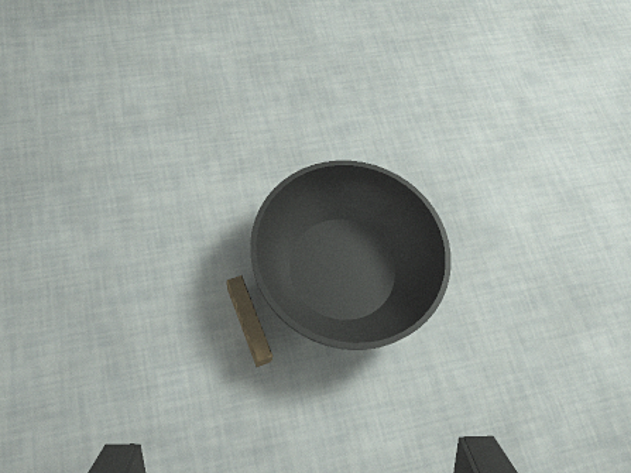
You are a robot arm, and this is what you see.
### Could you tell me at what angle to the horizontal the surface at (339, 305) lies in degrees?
0°

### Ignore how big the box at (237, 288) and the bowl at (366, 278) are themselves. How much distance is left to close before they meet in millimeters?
9 mm

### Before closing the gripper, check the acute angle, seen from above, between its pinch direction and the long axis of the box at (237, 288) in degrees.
69°

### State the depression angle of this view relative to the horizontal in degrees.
65°

